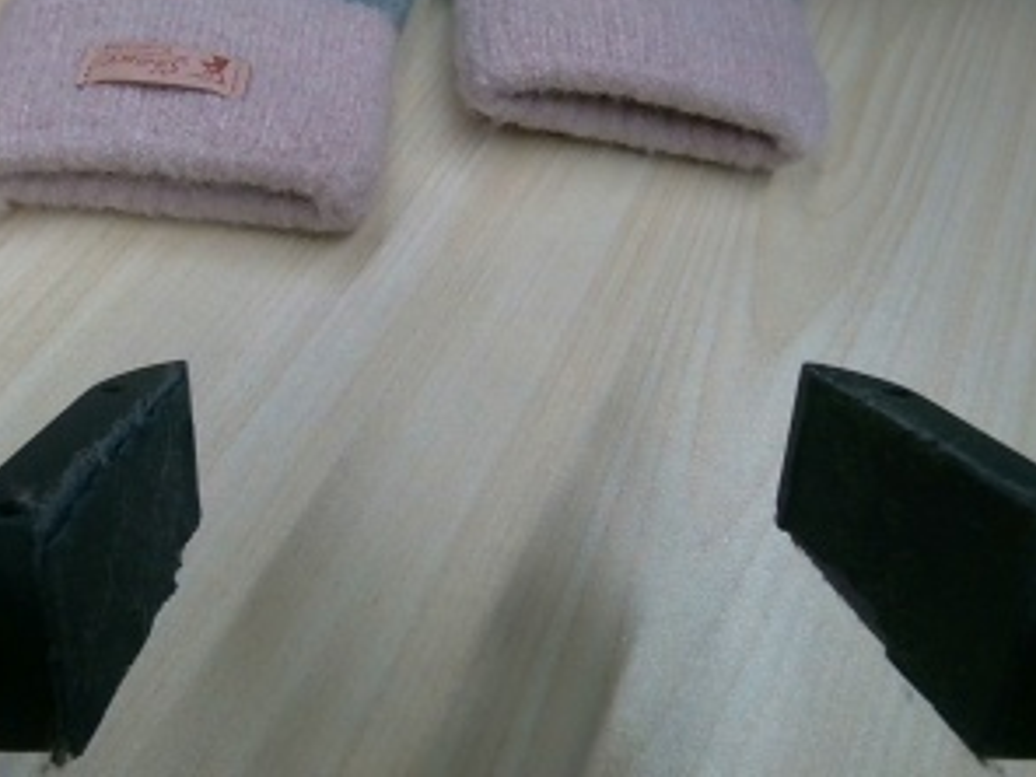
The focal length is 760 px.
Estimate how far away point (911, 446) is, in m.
0.073
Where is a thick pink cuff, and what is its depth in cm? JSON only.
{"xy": [638, 50], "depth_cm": 15.5}
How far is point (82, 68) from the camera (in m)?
0.143
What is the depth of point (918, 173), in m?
0.174
